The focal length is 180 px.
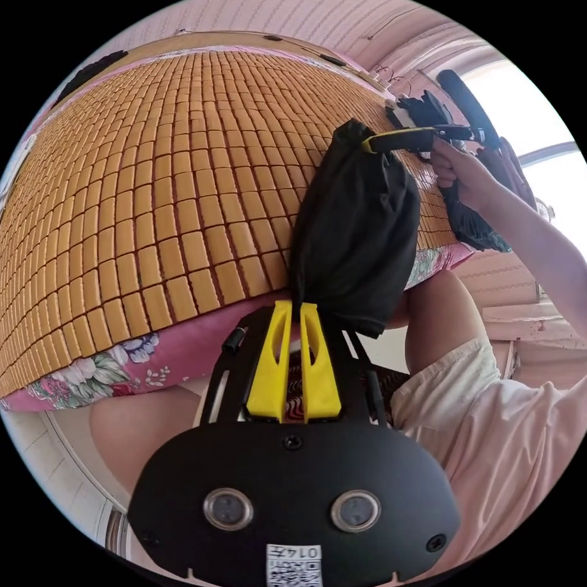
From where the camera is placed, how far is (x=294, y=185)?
9.76 inches

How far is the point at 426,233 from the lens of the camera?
38.7 centimetres

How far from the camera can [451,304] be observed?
36.2 cm

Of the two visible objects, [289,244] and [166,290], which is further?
[289,244]

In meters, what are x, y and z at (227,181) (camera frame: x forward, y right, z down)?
(0.208, -0.090, -0.152)

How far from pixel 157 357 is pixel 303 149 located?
0.389 metres

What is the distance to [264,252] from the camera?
213mm

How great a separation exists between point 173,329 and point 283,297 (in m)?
0.133

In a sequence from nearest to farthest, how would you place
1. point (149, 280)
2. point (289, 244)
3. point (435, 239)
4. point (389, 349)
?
point (149, 280) → point (289, 244) → point (435, 239) → point (389, 349)

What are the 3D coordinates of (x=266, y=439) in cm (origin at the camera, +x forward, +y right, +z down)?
(4.4, -0.9, 4.5)

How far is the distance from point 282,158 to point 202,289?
24.1 cm

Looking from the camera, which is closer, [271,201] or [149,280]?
[149,280]

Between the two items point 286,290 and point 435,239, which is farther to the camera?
point 435,239

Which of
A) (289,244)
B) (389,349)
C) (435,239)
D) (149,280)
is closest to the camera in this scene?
(149,280)

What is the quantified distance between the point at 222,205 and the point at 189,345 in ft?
0.565

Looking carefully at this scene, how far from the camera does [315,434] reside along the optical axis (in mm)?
46

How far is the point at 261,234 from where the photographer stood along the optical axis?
21.5 centimetres

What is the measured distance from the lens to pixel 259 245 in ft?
0.694

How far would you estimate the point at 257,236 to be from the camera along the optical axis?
0.212m

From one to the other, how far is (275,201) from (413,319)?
17.88 inches

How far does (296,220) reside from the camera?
0.235 metres

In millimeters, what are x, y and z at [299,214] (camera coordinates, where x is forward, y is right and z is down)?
(236, 7, -109)

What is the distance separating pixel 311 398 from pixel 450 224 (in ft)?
2.527
